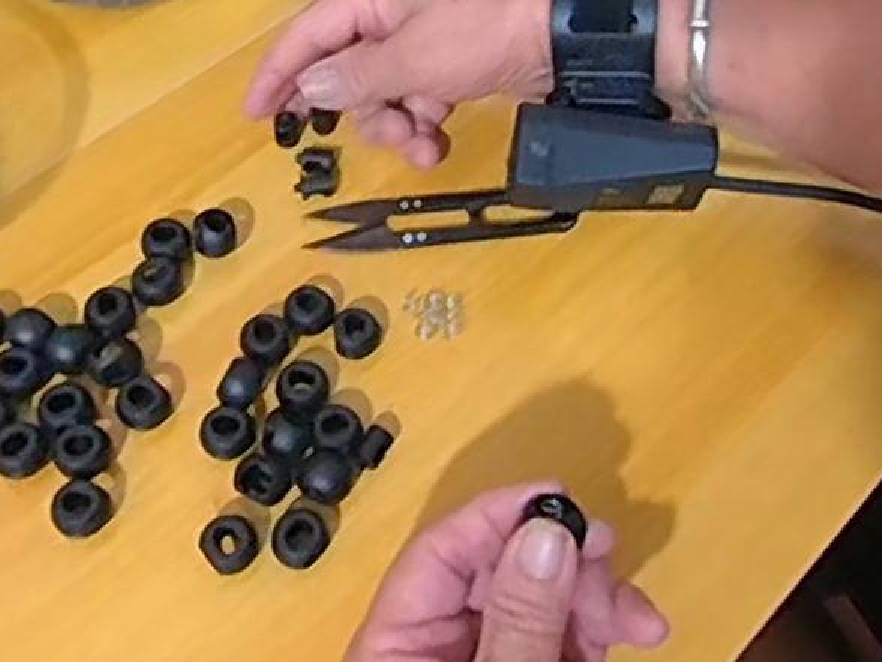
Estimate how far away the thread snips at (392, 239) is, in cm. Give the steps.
Edge pixels: (305, 244), (577, 224)
Actual size ≈ 10.2 cm
Size in pixels = √((577 − 305)² + (244 − 224)²) = 273 px
Focal length ≈ 1070 px
Depth = focal length × actual size ÷ size in pixels = 1070 × 10.2 ÷ 273 = 40.0 cm
